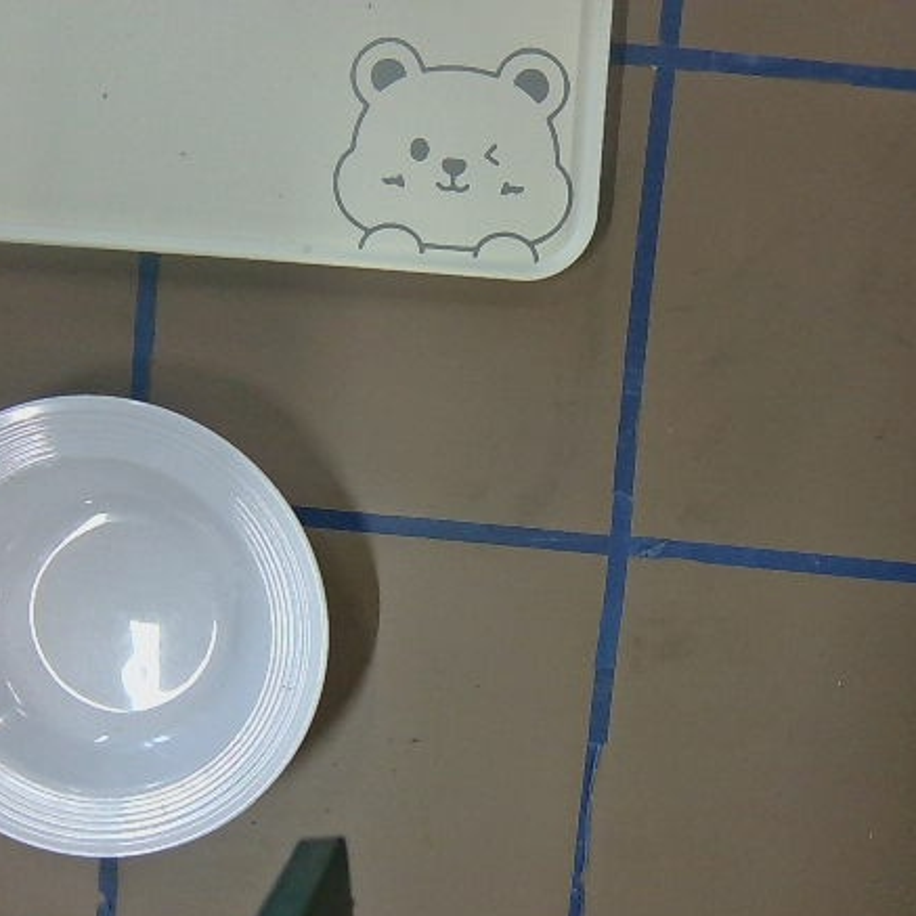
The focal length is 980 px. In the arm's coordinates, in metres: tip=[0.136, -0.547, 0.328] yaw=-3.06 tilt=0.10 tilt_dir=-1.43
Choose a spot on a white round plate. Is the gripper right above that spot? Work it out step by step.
White round plate: pixel (110, 602)
Going straight down, the gripper lands at: (599, 609)
Error right in the image ≈ -0.246 m
Error up in the image ≈ 0.010 m
Image right, in the arm's axes = (cos(yaw), sin(yaw)) = (cos(-3.06), sin(-3.06)) = (-0.997, -0.082)
Image up, in the arm's axes = (-sin(yaw), cos(yaw)) = (0.082, -0.997)
Move = error right * image right + error up * image up = -0.246 * (-0.997, -0.082) + 0.010 * (0.082, -0.997) = (0.246, 0.010) m
New position = tip + move = (0.136, -0.547) + (0.246, 0.010) = (0.382, -0.537) m
Length of the move = sqrt(0.246^2 + 0.010^2) = 0.246 m
Lined up (within 0.02 m)? 0.246 >= 0.02, so no
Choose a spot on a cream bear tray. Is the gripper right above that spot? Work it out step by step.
Cream bear tray: pixel (384, 135)
Going straight down, the gripper lands at: (599, 609)
Error right in the image ≈ -0.099 m
Error up in the image ≈ 0.236 m
Image right, in the arm's axes = (cos(yaw), sin(yaw)) = (cos(-3.06), sin(-3.06)) = (-0.997, -0.082)
Image up, in the arm's axes = (-sin(yaw), cos(yaw)) = (0.082, -0.997)
Move = error right * image right + error up * image up = -0.099 * (-0.997, -0.082) + 0.236 * (0.082, -0.997) = (0.118, -0.227) m
New position = tip + move = (0.136, -0.547) + (0.118, -0.227) = (0.254, -0.774) m
Length of the move = sqrt(0.118^2 + (-0.227)^2) = 0.256 m
Lined up (within 0.02 m)? 0.256 >= 0.02, so no
